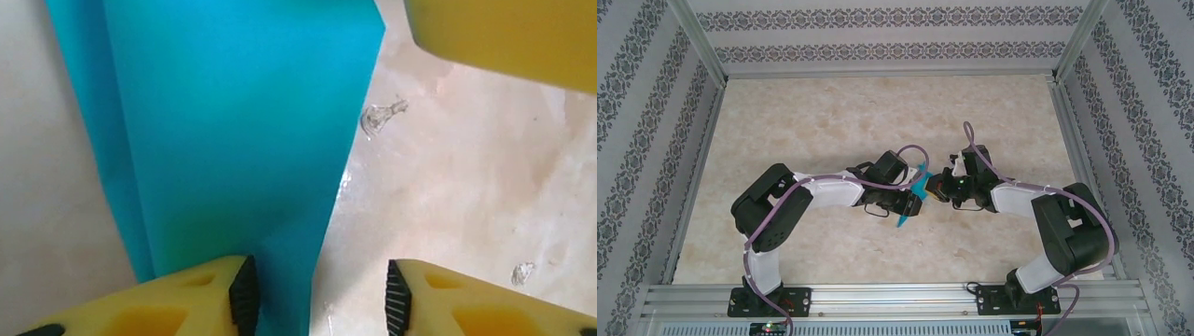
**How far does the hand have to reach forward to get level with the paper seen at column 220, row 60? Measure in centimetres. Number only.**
1.9

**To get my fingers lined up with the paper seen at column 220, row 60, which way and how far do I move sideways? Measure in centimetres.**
left by 2.0

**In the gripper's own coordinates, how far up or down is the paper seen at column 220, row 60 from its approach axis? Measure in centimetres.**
up by 4.0

